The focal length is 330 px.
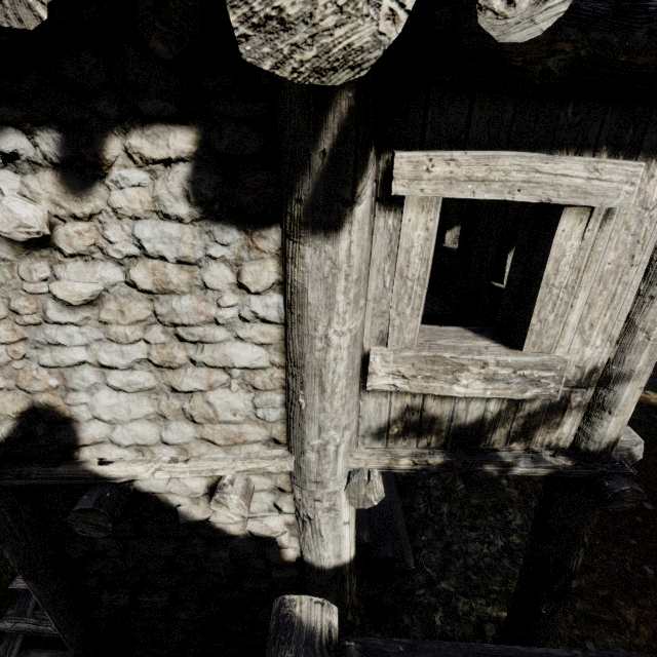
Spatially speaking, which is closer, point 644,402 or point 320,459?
point 320,459

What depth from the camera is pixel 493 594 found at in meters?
5.13

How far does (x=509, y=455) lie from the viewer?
260 cm

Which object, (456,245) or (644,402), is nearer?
(456,245)

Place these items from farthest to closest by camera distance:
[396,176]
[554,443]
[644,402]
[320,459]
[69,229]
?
1. [644,402]
2. [554,443]
3. [320,459]
4. [69,229]
5. [396,176]

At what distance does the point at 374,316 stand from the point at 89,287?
179 centimetres

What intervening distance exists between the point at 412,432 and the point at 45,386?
2725mm

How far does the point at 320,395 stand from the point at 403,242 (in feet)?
3.64

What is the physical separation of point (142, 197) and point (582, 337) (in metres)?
2.95

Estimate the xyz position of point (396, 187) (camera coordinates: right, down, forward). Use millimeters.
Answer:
(383, -791, 1842)

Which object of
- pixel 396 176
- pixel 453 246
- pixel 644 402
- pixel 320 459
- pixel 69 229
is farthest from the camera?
pixel 644 402

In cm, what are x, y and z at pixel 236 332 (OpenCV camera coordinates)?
(-61, 2, 217)

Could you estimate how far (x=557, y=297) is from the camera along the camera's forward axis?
211 cm

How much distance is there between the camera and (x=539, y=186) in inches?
71.2

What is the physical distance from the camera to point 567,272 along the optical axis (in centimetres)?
205

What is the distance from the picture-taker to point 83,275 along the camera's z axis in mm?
2053

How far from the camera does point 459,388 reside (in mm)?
2342

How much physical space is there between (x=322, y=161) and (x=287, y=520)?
2767mm

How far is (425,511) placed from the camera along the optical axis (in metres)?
6.52

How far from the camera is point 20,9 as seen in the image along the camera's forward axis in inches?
40.1

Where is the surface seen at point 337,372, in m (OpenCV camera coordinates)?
(0.06, 0.28, 2.12)

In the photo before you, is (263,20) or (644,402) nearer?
(263,20)

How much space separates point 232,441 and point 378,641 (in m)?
1.61
